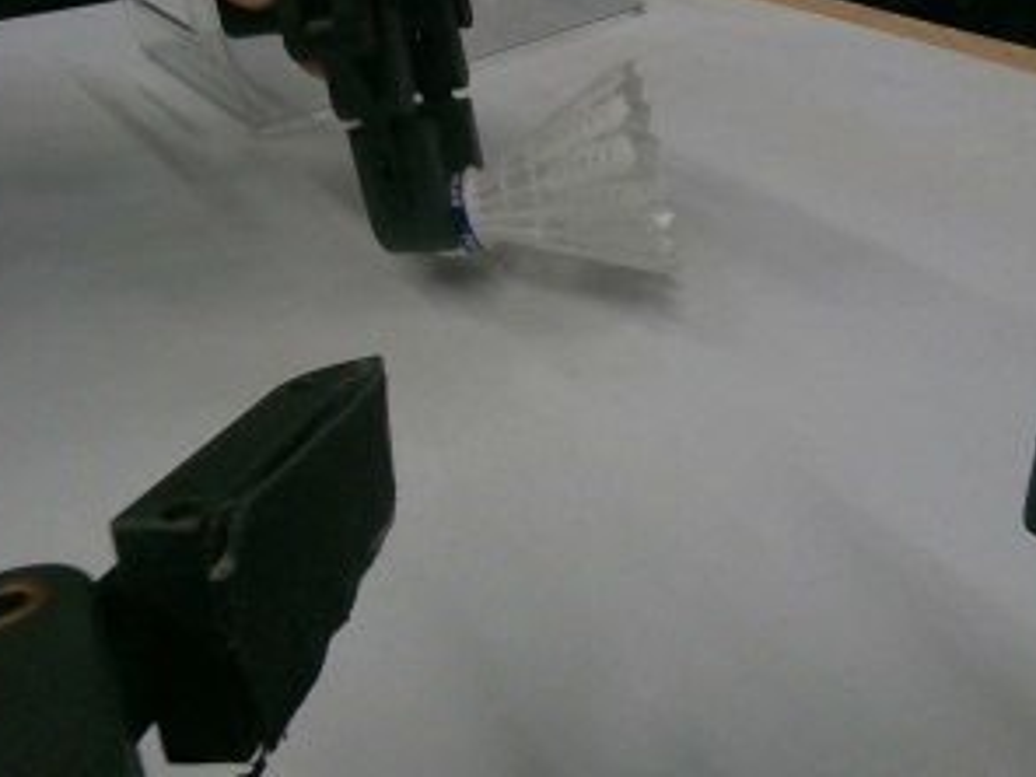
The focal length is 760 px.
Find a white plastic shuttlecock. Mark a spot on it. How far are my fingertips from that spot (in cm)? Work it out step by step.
Where the fingertips would meet: pixel (692, 400), depth ≈ 11.2 cm
White plastic shuttlecock: pixel (568, 197), depth ≈ 22.4 cm
Forward = object depth - fingertip depth = 22.4 - 11.2 = 11.2 cm
Right of the fingertips ≈ -2.7 cm
Down from the fingertips ≈ -5.3 cm
Distance = √(forward² + right² + down²) = √(11.2² + (-2.7)² + (-5.3)²) = 12.7 cm
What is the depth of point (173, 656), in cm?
6.4
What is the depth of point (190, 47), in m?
0.36
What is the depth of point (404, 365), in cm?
22.7
